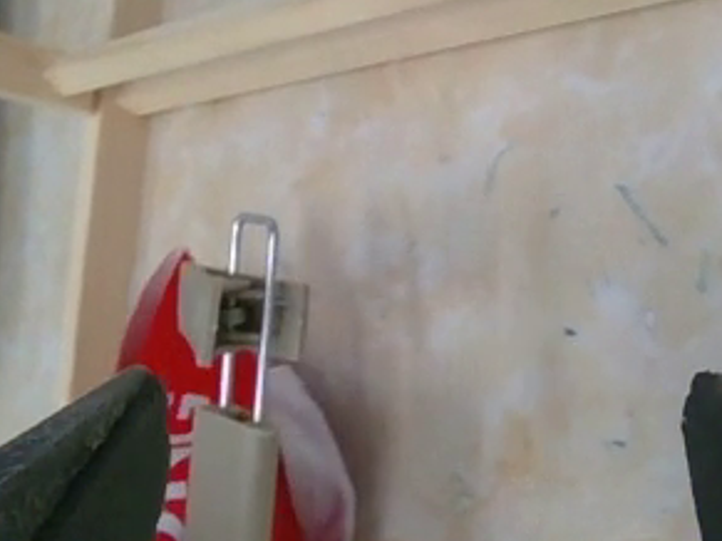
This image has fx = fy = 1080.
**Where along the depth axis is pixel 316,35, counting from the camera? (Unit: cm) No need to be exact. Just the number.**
36

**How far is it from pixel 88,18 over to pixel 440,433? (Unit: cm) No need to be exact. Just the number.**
30

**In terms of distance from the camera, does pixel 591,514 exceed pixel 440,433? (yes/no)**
no

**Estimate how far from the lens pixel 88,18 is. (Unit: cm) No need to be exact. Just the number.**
53

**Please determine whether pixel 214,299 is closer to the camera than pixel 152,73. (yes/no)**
yes

